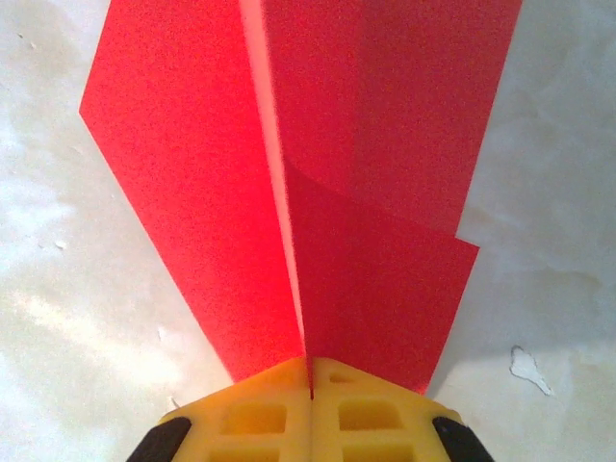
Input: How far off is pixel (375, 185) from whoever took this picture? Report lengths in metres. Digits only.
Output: 0.095
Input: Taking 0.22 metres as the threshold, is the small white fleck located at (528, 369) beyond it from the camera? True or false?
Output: False.
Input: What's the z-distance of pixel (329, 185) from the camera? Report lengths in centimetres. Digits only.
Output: 9.4
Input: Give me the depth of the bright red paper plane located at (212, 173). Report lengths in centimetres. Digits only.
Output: 9.4
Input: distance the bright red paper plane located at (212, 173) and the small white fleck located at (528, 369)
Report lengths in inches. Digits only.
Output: 3.9
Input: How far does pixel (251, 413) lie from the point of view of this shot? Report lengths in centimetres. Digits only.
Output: 7.2
